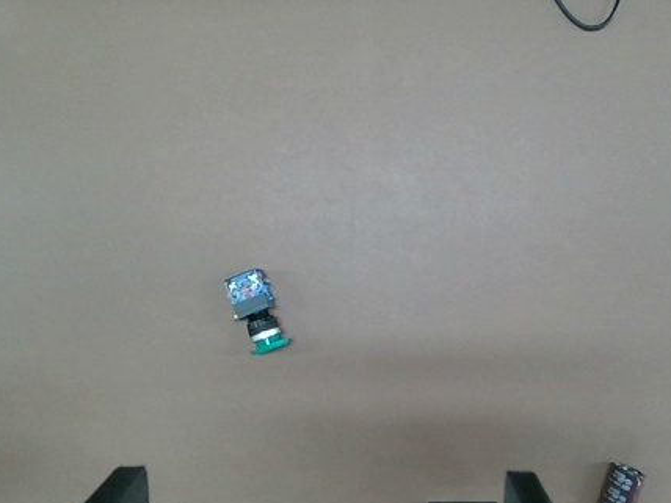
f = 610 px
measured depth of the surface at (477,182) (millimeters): 588
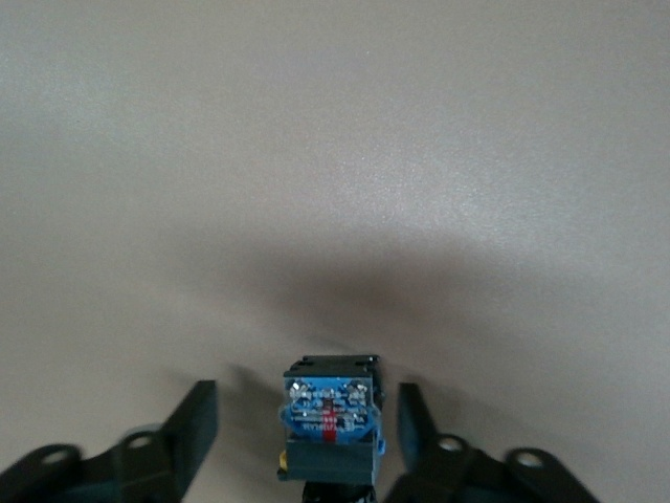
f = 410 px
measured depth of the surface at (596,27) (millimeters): 148
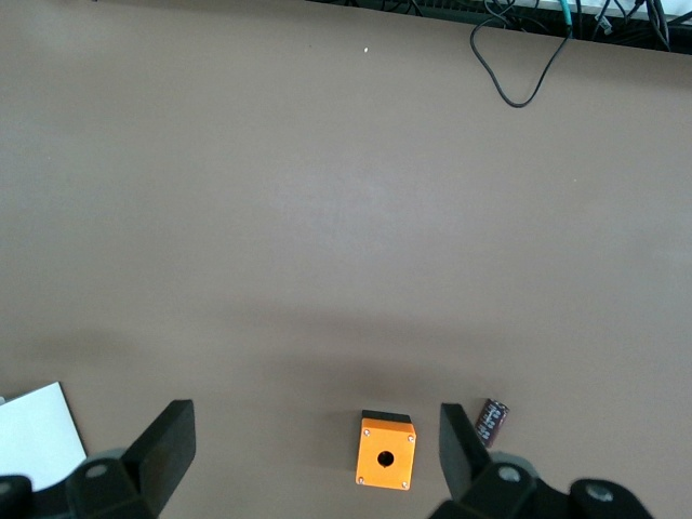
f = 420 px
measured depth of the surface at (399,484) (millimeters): 556
